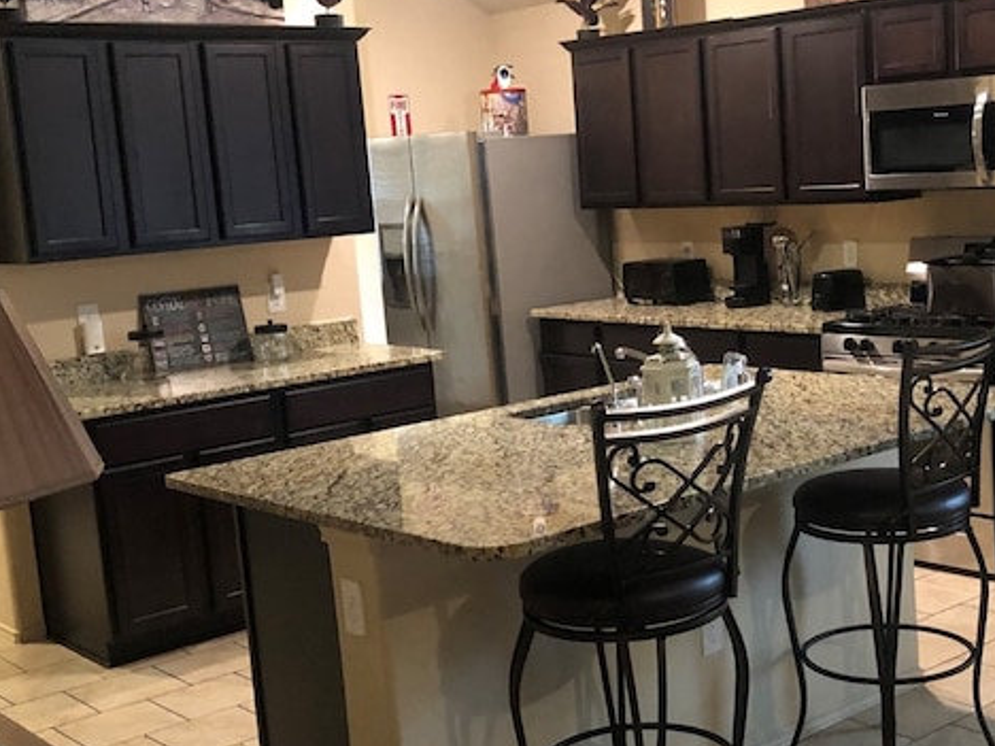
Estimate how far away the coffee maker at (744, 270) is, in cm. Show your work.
Opposite edges: (745, 222), (748, 306)
True size: about 36.9 cm
Size in the image = sqrt((748 - 745)^2 + (306 - 222)^2) = 84 px
Focal length: about 1460 px
Distance = focal length * true size / size in the image = 1460 * 36.9 / 84 = 641.4 cm
